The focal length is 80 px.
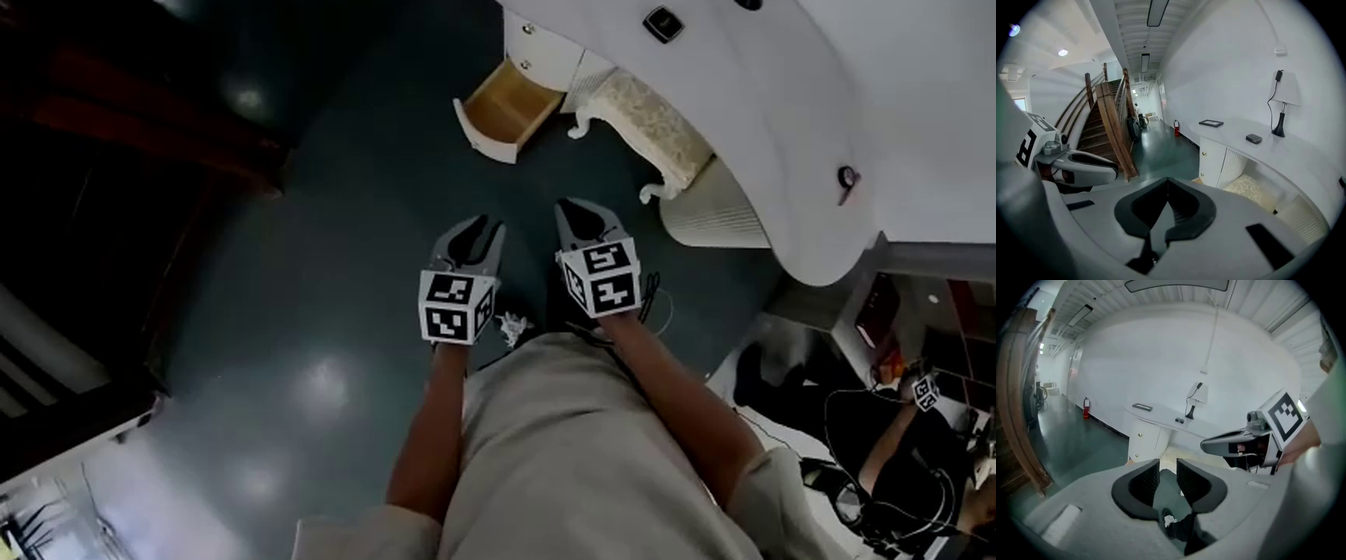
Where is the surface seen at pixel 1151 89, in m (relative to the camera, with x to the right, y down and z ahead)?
(-1.028, -2.663, 4.106)

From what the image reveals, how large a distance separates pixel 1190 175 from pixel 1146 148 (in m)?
1.312

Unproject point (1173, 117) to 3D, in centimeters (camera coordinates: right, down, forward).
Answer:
(11.9, -65.7, 265.4)

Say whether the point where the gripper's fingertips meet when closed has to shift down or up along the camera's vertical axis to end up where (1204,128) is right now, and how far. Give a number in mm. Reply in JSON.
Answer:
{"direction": "up", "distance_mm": 115}

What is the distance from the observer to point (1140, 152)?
6.080ft

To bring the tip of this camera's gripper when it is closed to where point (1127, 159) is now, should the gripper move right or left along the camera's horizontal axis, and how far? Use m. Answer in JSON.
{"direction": "left", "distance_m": 0.566}

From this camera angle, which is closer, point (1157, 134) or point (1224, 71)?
point (1224, 71)

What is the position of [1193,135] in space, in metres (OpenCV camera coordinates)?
(0.492, -0.055, 1.707)

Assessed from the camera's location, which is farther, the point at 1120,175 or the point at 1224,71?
the point at 1120,175

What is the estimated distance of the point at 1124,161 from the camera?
1018 millimetres

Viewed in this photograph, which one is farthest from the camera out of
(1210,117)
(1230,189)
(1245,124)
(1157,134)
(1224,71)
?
(1157,134)

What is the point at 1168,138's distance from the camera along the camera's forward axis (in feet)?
7.937

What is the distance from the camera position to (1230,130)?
44.6 cm

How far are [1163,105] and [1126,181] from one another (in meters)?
3.270

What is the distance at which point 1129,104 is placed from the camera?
2648 millimetres

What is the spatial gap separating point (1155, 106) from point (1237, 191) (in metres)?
4.709

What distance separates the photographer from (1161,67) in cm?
266.1

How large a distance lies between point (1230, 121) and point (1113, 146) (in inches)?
49.74

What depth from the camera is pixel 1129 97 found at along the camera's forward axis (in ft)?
8.523

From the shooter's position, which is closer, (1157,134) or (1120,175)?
(1120,175)

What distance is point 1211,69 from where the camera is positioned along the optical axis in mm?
790

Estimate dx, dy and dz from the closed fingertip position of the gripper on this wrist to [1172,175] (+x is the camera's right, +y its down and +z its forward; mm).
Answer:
(44, 504, 1047)

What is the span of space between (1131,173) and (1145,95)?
427.4 centimetres

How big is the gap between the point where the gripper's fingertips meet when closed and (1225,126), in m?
0.584

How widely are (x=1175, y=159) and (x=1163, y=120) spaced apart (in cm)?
299.7

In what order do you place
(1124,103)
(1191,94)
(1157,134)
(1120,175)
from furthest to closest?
(1157,134) → (1124,103) → (1191,94) → (1120,175)

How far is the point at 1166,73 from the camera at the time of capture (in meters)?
2.277
